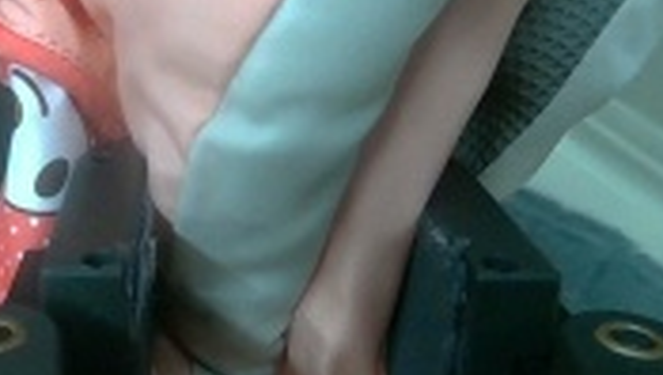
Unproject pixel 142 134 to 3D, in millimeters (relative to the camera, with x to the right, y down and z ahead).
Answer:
(-20, -6, 84)

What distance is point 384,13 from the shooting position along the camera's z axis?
69mm

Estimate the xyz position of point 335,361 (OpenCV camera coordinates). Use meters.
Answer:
(0.000, 0.018, 0.088)

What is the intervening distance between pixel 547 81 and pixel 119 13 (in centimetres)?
6.2

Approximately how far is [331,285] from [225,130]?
22 millimetres

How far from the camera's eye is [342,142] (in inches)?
2.99

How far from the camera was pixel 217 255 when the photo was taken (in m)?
0.08

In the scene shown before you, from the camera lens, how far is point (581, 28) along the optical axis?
113 millimetres

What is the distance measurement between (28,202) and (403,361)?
1.76 inches

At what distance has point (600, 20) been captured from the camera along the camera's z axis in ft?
0.37

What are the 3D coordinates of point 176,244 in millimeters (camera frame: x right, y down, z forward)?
(-16, 6, 83)

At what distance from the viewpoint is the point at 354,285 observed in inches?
3.41

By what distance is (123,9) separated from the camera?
0.255 ft

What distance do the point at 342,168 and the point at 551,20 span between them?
0.161 feet

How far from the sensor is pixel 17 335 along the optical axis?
64 millimetres

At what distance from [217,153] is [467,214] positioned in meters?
0.03

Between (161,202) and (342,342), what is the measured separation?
24 mm

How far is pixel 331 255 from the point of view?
86 mm
